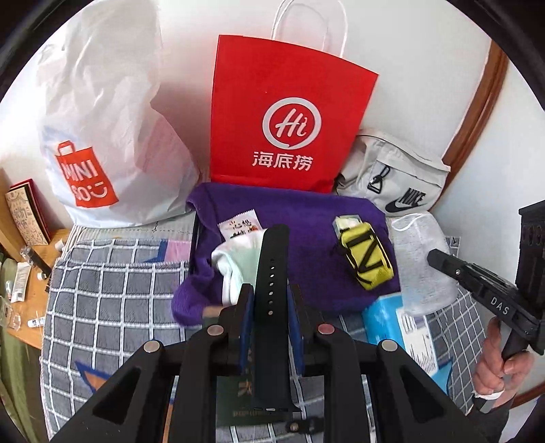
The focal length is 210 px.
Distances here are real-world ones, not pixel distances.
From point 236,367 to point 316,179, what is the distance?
1.115ft

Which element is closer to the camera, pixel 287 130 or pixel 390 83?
pixel 287 130

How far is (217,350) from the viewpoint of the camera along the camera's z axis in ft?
0.234

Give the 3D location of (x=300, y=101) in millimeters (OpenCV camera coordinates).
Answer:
(42, -182, 237)

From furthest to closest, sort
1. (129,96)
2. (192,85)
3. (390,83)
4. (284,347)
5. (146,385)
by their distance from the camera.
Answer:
(390,83)
(192,85)
(129,96)
(284,347)
(146,385)

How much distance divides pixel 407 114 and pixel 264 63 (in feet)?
1.331

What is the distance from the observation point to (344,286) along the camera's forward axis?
0.981 ft

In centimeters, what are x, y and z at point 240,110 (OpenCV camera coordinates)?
(-3.8, -16.8, 23.9)

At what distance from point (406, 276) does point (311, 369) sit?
16.5cm

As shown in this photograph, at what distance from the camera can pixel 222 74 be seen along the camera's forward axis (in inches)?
7.64

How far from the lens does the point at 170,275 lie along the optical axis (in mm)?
258

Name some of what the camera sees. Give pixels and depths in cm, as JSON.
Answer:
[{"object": "black strap", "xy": [272, 252], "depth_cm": 13.7}, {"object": "purple towel", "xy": [306, 211], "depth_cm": 37.3}, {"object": "blue box", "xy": [385, 323], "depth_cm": 22.2}, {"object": "checked blanket", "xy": [112, 290], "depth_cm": 22.2}]

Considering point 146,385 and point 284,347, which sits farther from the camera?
point 284,347

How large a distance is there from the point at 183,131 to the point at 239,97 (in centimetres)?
16.0

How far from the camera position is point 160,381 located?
54mm

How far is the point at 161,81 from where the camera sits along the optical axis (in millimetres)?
248

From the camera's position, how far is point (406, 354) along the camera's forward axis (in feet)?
0.184

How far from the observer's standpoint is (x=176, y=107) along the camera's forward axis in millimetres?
294
